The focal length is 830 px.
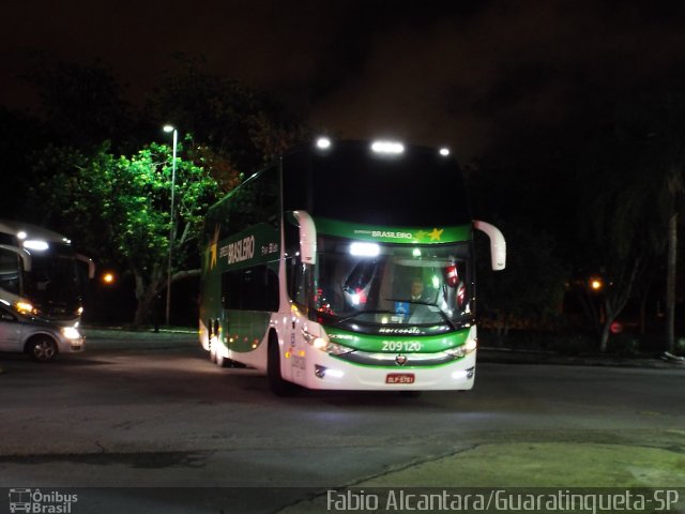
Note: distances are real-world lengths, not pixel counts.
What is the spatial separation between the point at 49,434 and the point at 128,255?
2857cm

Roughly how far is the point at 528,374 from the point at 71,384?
36.8 feet

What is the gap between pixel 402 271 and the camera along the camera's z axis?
13.6 meters

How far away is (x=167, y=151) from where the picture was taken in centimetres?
3909

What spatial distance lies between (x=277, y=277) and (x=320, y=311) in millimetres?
1804

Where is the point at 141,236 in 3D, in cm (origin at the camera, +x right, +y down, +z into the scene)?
(-916, -95, 3809)

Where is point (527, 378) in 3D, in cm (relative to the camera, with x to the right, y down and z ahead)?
(438, 288, 1980)

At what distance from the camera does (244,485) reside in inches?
323

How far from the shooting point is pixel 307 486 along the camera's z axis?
26.9ft

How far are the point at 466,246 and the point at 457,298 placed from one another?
0.88 metres

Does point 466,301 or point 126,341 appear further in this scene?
point 126,341

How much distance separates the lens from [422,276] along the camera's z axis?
1370 centimetres

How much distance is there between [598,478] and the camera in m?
8.70

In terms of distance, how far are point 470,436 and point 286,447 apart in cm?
254

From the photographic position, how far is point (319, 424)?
11969 millimetres

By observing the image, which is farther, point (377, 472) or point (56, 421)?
point (56, 421)

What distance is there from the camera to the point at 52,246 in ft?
70.0

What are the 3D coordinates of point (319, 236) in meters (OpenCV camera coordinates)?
(-0.37, -0.33, 13.40)

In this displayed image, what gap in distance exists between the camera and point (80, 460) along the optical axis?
368 inches

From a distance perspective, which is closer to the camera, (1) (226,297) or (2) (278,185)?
(2) (278,185)

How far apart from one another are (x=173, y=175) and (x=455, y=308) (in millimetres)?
25433

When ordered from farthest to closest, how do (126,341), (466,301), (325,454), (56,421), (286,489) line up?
(126,341) → (466,301) → (56,421) → (325,454) → (286,489)

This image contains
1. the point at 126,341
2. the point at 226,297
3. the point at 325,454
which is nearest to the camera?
the point at 325,454
